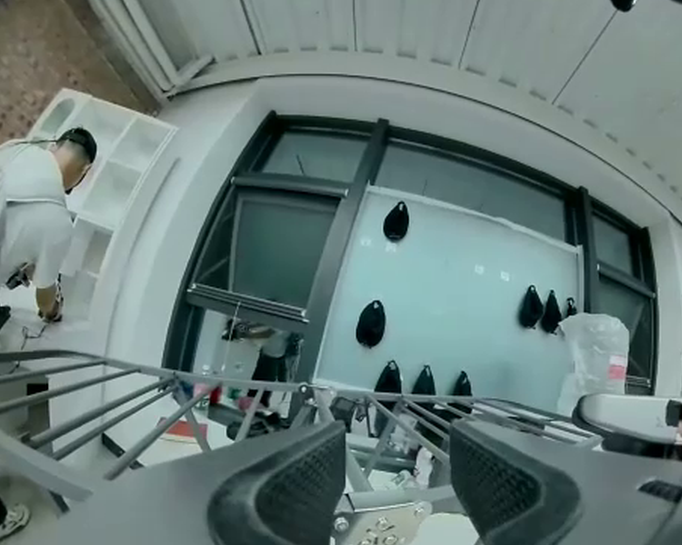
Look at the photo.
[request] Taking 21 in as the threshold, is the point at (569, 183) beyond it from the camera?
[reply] Yes.
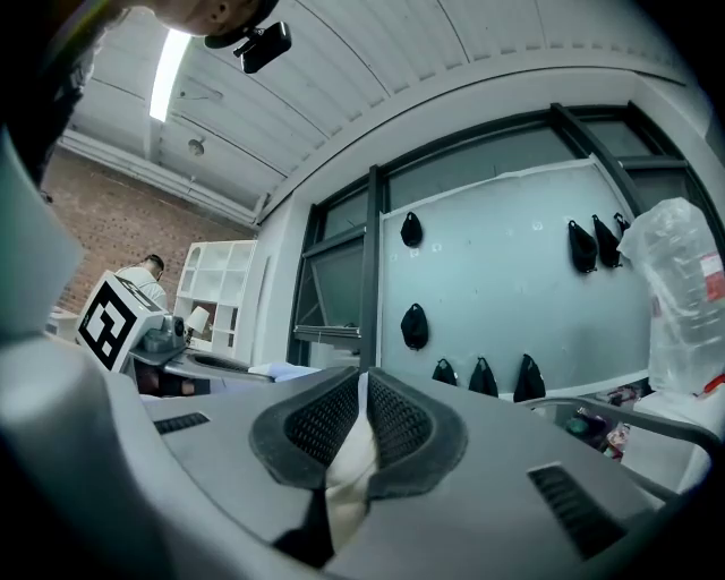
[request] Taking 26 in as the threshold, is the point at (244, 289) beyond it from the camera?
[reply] Yes.
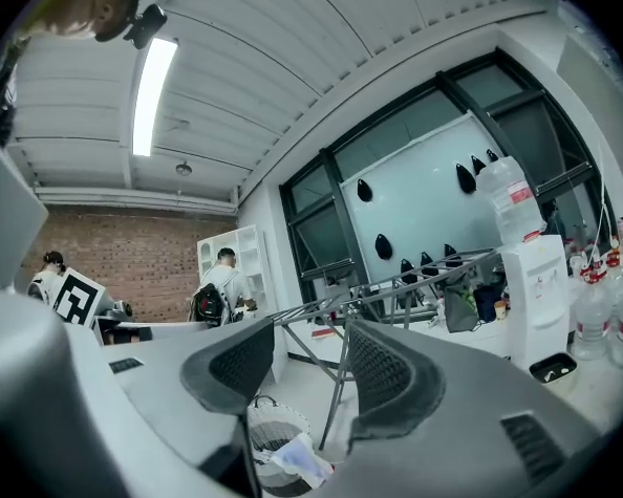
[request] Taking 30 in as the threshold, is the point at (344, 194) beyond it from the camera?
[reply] Yes.
